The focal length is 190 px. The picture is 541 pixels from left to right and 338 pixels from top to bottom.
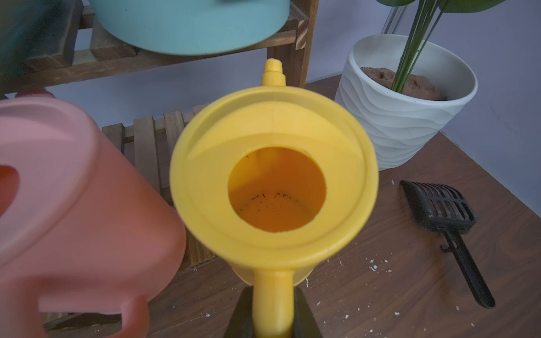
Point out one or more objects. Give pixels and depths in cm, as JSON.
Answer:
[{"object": "black scoop", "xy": [439, 210], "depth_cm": 33.9}]

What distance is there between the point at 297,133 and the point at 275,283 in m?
0.067

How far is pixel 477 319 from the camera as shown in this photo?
0.982 feet

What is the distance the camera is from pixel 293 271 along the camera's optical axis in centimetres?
7.6

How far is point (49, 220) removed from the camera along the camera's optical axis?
0.074 m

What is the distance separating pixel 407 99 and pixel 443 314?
12.63 inches

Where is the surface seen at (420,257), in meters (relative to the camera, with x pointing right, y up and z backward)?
(0.276, -0.140, -0.349)

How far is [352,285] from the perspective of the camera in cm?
31.8

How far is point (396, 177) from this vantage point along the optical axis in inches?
17.24

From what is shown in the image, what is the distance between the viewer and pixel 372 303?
1.002 ft

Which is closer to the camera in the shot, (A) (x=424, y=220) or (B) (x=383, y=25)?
(A) (x=424, y=220)

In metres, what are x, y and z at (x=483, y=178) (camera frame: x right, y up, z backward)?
(0.499, -0.006, -0.443)

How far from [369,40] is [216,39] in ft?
1.111

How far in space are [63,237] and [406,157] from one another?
0.444m

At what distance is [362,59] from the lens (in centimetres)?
36.6

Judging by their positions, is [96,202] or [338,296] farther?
[338,296]

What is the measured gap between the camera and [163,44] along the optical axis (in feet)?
0.434

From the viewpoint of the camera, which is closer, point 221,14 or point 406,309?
point 221,14
